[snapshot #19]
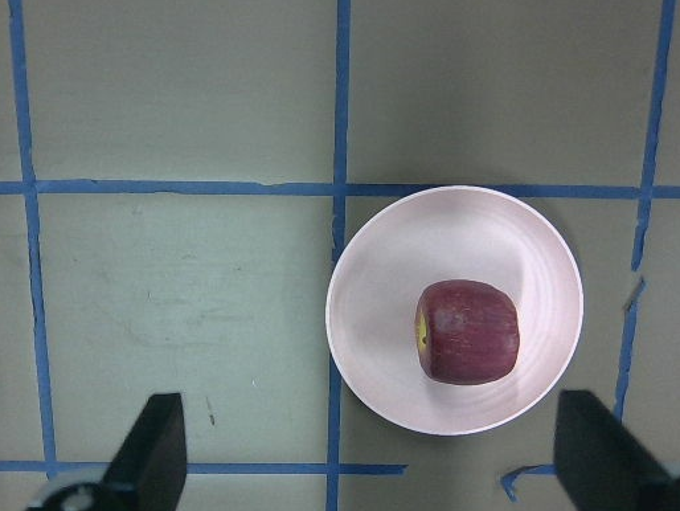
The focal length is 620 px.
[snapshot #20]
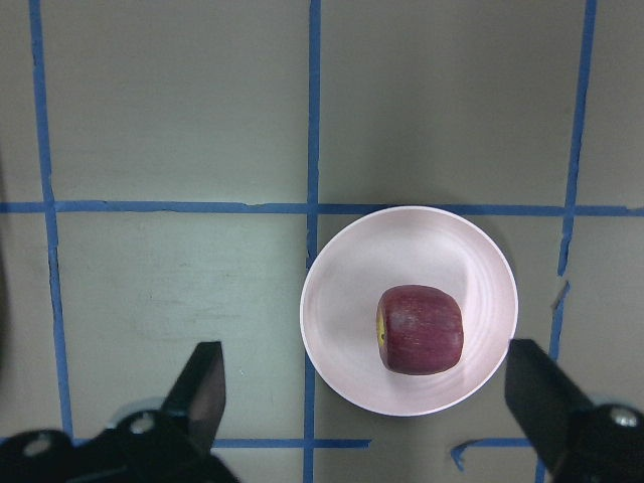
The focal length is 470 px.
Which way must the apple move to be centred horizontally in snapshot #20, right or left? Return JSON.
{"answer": "left"}
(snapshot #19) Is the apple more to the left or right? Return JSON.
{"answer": "right"}
